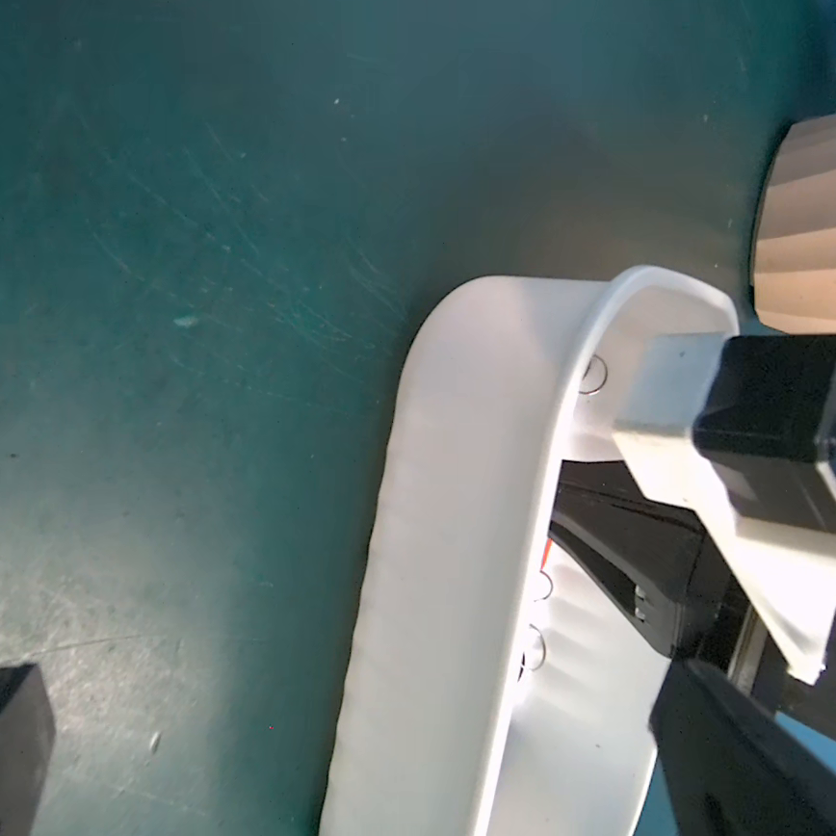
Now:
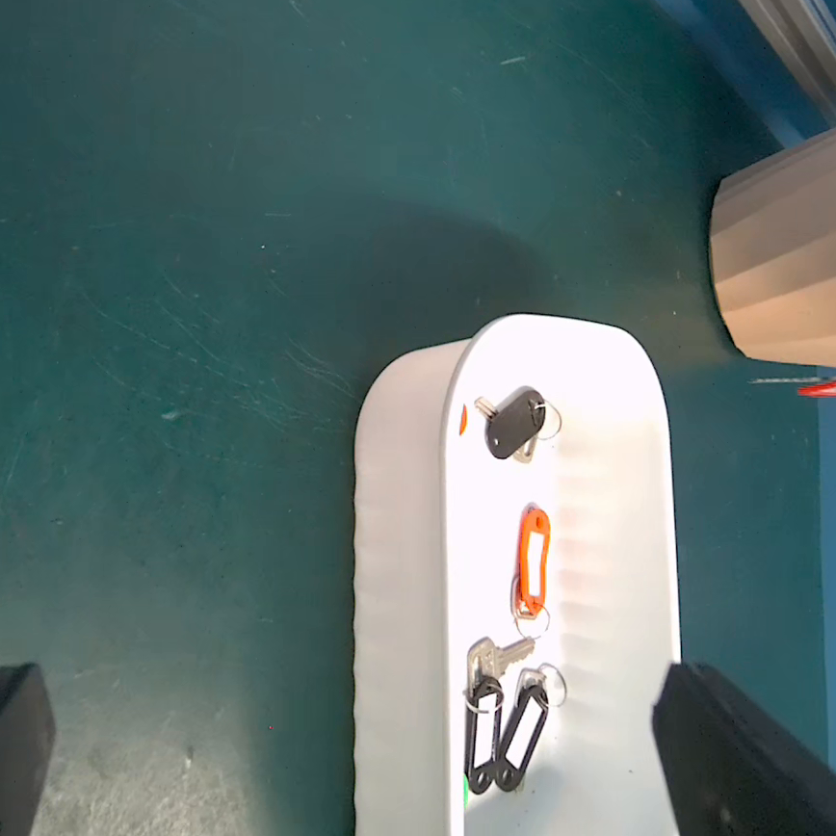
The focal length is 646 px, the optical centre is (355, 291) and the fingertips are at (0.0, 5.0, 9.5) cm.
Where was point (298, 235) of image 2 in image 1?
[379, 97]
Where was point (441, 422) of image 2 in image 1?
[555, 383]
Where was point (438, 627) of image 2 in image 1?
[498, 629]
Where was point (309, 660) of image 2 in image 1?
[304, 629]
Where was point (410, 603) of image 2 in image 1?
[454, 594]
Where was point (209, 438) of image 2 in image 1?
[231, 357]
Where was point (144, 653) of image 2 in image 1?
[115, 623]
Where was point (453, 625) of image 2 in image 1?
[517, 627]
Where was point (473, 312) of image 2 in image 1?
[549, 235]
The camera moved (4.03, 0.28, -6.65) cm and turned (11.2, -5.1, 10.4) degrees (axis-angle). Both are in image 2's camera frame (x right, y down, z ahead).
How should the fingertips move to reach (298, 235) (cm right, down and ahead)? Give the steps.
Same point in image 1: (379, 97)
Lens distortion: small
Corrected for the turn = (379, 97) rotated by (-11.2, 5.1, -10.4) degrees = (412, 221)
Disparity in x = 412 - 298 = 114 px
Pixels from centre = 412 - 355 = 57 px
Depth = (focal length × move right - pixels from centre × move ahead) / disparity = (646 × 4.03 - 57 × (-6.65)) / 114 = (2603.38 - (-379.05)) / 114 = 2982.43 / 114 = 26.2 cm
Right of the camera ≈ -2.3 cm
Down from the camera ≈ -2.1 cm
Offset = (right, down, depth) - fingertips = (-2.3, -2.1, 26.2) - (0.0, 5.0, 9.5) = (-2.3, -7.1, 16.7) cm
Is that point where the fingertips would close? no
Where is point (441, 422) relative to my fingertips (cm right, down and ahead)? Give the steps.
Same point in image 1: (555, 383)
Lens distortion: small
Corrected for the turn = (555, 383) rotated by (-11.2, 5.1, -10.4) degrees = (657, 475)
Disparity in x = 657 - 441 = 216 px
Pixels from centre = 657 - 355 = 302 px
Depth = (focal length × move right - pixels from centre × move ahead) / disparity = (646 × 4.03 - 302 × (-6.65)) / 216 = (2603.38 - (-2008.3)) / 216 = 4611.68 / 216 = 21.4 cm
Right of the camera ≈ 2.8 cm
Down from the camera ≈ 4.0 cm
Offset = (right, down, depth) - fingertips = (2.8, 4.0, 21.4) - (0.0, 5.0, 9.5) = (2.8, -1.0, 11.9) cm
Is that point where the fingertips would close? no
